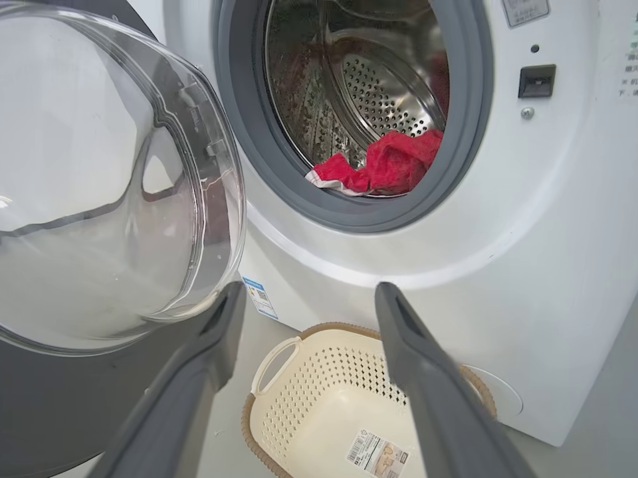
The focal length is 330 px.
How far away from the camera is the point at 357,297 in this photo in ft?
1.593

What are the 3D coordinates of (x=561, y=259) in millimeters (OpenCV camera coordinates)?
(205, 18, 284)

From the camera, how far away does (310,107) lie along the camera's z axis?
2.105 ft

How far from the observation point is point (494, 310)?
0.356 meters

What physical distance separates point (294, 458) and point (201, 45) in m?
0.597

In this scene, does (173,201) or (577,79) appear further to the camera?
(173,201)

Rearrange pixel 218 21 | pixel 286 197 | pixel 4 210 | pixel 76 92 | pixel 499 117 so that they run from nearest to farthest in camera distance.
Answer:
pixel 4 210 → pixel 76 92 → pixel 499 117 → pixel 218 21 → pixel 286 197

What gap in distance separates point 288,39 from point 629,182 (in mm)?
529

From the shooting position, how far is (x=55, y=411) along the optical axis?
22.6 cm

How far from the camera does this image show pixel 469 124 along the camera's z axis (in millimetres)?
282

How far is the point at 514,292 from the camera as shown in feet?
1.077

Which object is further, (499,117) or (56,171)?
(499,117)

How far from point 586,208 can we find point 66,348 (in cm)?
40.5

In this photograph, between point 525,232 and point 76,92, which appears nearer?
point 76,92

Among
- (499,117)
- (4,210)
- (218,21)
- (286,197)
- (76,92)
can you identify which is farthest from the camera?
(286,197)

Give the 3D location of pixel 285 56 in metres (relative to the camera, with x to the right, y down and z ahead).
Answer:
(-0.059, -0.322, 0.566)

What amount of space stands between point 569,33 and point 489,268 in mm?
201

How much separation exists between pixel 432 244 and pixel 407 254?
3.8 cm

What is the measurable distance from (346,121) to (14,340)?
628 mm

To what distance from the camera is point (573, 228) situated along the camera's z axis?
26.4 cm

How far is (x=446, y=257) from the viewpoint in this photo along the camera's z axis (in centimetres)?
37.1

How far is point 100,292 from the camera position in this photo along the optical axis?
22.9 centimetres

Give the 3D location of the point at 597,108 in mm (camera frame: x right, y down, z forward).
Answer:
(181, -85, 215)
